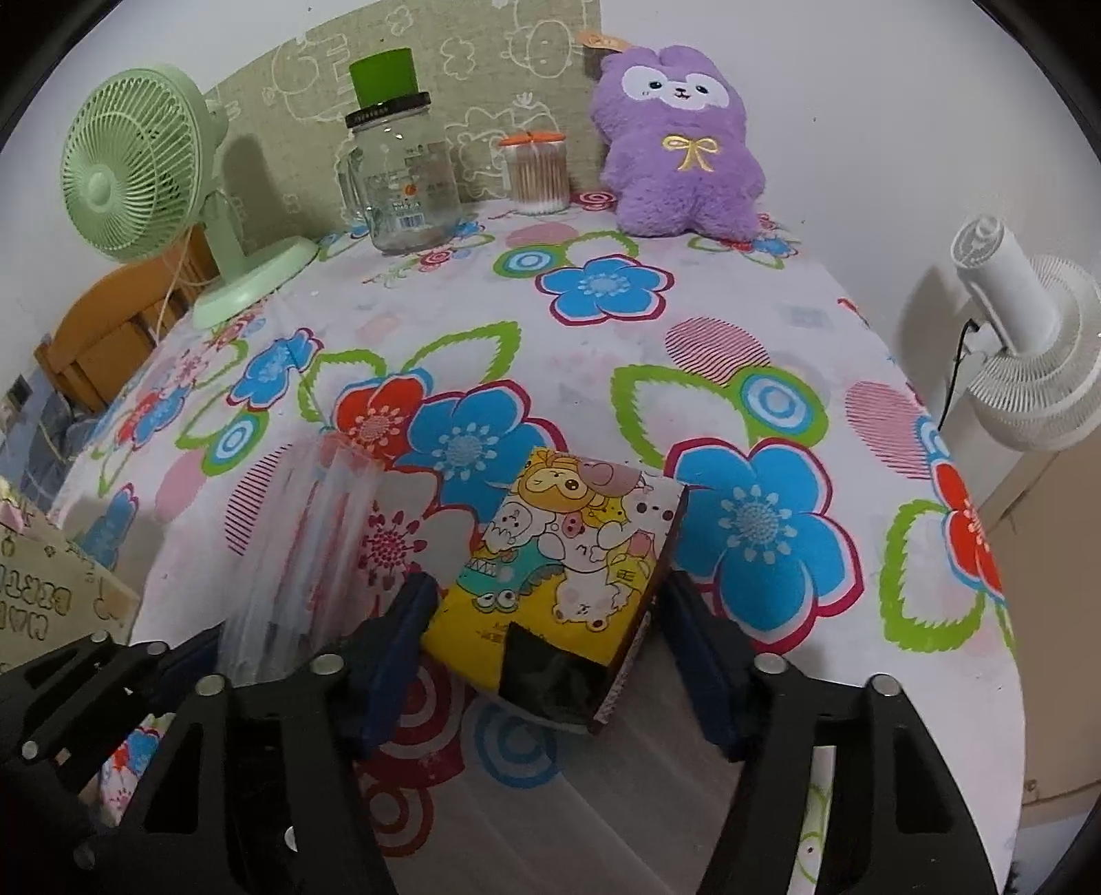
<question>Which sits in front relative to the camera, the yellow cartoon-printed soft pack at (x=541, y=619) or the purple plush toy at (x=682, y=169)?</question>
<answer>It looks like the yellow cartoon-printed soft pack is nearer.</answer>
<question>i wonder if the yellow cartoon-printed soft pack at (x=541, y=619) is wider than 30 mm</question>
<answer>yes</answer>
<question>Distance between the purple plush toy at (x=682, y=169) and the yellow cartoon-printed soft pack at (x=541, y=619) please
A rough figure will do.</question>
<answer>Approximately 31 cm.</answer>
